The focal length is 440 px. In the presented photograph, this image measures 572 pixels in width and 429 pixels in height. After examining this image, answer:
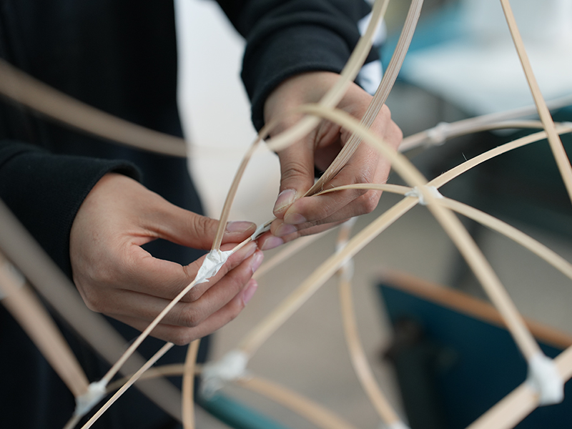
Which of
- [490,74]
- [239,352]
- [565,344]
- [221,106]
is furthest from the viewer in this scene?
[490,74]

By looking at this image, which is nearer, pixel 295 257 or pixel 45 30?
pixel 45 30

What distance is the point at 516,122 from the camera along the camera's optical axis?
0.28 m

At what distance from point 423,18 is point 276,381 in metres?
1.19

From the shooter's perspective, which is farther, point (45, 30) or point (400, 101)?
point (400, 101)

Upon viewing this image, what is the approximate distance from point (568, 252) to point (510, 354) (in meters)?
0.60

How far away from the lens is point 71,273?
0.27m

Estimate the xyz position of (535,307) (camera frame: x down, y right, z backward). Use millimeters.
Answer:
(210, 562, -971)

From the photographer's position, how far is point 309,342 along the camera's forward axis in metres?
1.03

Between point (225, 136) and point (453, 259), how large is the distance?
2.17 feet

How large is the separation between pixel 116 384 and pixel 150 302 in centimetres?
7

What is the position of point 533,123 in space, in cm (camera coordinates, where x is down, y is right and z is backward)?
(-6, 16, -28)

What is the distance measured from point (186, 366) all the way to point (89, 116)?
170mm

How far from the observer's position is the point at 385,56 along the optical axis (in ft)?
3.64

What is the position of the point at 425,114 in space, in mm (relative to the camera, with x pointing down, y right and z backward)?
(-275, 385, -1196)

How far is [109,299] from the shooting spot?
10.1 inches

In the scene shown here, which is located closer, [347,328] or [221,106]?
[347,328]

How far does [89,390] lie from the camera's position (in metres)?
0.23

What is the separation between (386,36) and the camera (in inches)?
45.7

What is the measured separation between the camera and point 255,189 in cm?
74

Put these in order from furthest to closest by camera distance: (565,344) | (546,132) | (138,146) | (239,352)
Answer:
(565,344) > (138,146) > (239,352) > (546,132)

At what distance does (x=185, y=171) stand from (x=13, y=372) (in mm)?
224

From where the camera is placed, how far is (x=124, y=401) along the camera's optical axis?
40 centimetres
